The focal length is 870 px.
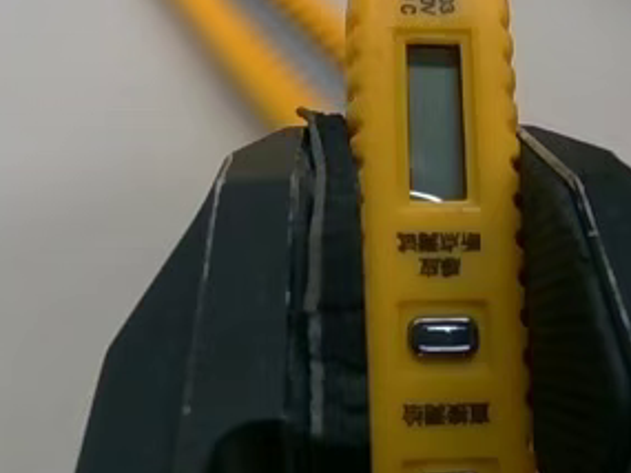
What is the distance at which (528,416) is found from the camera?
0.243 feet

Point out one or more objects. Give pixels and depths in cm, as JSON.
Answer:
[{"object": "thin yellow plastic tester pen", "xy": [435, 96], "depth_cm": 8.2}]

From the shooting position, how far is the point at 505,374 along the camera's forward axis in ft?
0.245

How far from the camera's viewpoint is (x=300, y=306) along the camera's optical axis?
64 mm

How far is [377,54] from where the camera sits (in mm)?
83

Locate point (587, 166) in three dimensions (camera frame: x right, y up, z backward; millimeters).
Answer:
(23, 6, -73)

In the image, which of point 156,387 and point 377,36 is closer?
point 156,387

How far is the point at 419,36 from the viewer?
84 mm

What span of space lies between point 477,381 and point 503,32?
0.035 metres

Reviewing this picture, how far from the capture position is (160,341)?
0.062m

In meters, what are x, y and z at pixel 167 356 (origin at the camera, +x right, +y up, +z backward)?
(-0.010, -0.008, -0.061)

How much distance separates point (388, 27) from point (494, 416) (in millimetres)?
38

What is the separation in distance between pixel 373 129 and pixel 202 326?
28 millimetres

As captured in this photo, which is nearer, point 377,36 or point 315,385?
point 315,385

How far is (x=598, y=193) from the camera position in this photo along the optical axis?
70 mm

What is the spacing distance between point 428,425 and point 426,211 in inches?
0.74

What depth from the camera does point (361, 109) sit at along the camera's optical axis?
0.082 meters
